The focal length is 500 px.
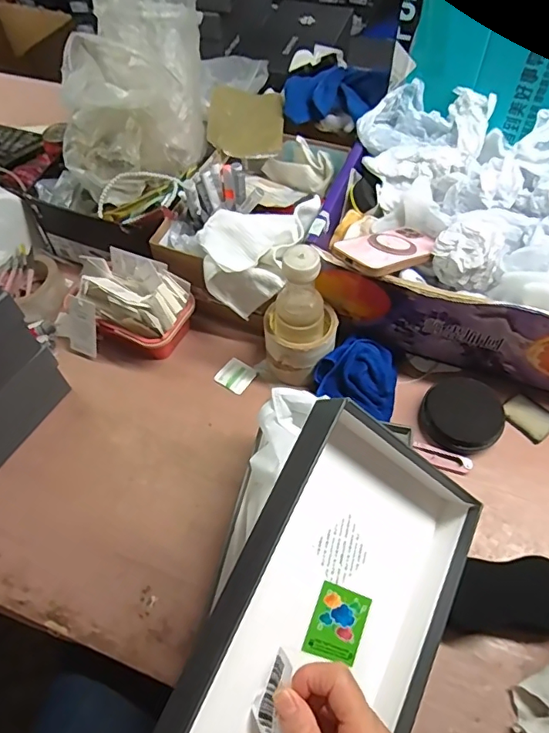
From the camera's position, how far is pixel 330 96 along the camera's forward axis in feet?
2.48

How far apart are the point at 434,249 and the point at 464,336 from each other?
10.9 centimetres

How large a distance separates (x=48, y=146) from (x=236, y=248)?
419 millimetres

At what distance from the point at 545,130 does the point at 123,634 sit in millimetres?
719

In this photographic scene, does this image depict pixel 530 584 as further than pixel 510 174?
No

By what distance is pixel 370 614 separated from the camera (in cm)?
37.8

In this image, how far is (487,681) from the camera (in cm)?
45.7

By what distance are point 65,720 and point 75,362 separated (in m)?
0.40

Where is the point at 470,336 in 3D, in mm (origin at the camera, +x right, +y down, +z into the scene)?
(231, -36, 586)

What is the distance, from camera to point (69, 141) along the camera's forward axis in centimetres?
73.1

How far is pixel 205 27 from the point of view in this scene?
84.2 centimetres

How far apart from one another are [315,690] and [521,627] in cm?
27.2

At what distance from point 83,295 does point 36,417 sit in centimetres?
16.5

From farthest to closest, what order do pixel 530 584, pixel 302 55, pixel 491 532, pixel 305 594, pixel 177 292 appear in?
pixel 302 55 → pixel 177 292 → pixel 491 532 → pixel 530 584 → pixel 305 594

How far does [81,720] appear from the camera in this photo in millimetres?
474

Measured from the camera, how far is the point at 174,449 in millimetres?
604

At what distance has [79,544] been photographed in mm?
539

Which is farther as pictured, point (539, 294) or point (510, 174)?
point (510, 174)

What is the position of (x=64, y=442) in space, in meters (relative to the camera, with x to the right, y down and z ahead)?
(-0.263, 0.095, 0.622)

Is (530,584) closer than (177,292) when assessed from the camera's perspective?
Yes

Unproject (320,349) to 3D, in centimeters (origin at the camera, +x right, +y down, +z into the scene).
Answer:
(5.6, -2.0, 60.3)

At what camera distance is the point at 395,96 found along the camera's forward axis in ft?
2.23

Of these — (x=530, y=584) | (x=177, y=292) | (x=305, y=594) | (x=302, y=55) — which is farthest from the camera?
(x=302, y=55)
